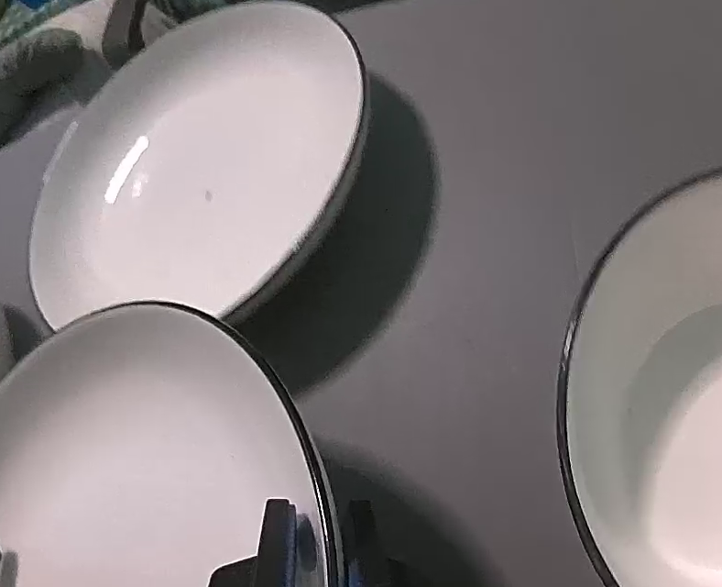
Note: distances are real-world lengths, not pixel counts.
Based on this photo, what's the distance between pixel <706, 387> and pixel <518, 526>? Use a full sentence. The distance separating pixel <706, 387> and pixel <518, 526> is roughly 2.7 inches.
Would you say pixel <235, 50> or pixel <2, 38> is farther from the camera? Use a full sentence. From the camera's viewpoint, the farther of pixel <235, 50> and pixel <2, 38> is pixel <2, 38>.
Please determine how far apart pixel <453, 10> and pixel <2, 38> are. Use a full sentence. The Euclidean distance from pixel <453, 10> to pixel <2, 38> measures 69.6 inches.
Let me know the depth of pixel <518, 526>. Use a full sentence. Seen from the camera, pixel <518, 526> lies at a depth of 5.8 inches.
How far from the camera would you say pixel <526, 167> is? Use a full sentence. The z-distance from the camera to pixel <526, 167> is 7.5 inches.
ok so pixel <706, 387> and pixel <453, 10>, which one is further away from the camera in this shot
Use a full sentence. From the camera's viewpoint, the farther of pixel <706, 387> and pixel <453, 10> is pixel <453, 10>.
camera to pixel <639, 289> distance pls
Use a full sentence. Pixel <639, 289> lies at roughly 4.8 inches from the camera.
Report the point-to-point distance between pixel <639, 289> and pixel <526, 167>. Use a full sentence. The direct distance between pixel <639, 289> and pixel <526, 167> works out to 3.2 inches.
